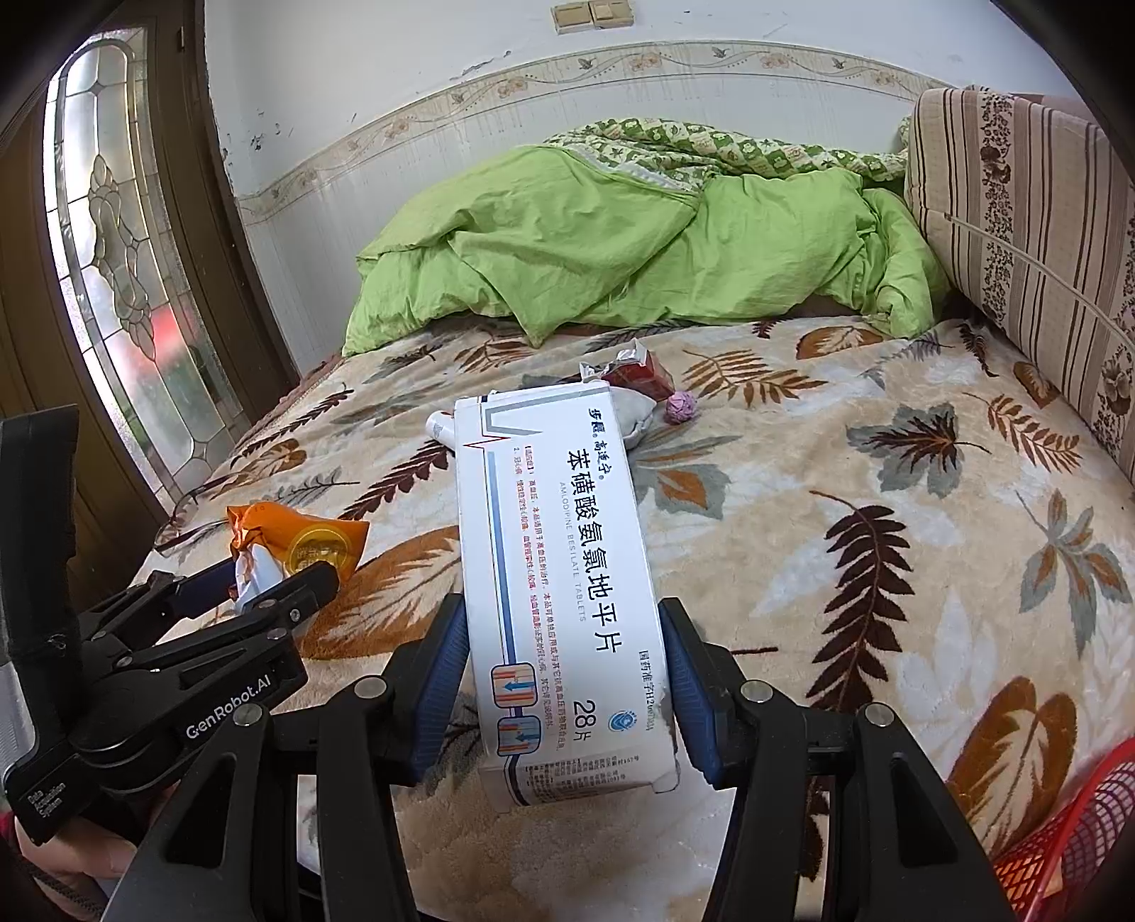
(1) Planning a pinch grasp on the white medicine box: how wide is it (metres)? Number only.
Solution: 0.049
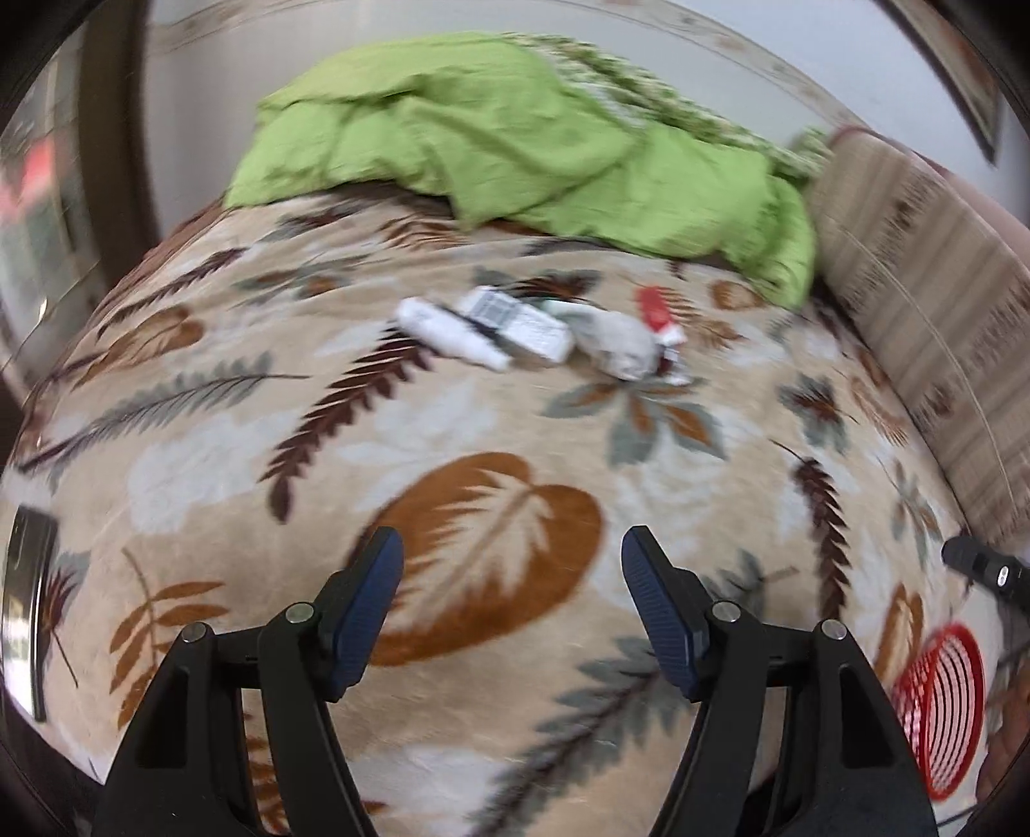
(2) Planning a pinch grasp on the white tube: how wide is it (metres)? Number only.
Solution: 0.034
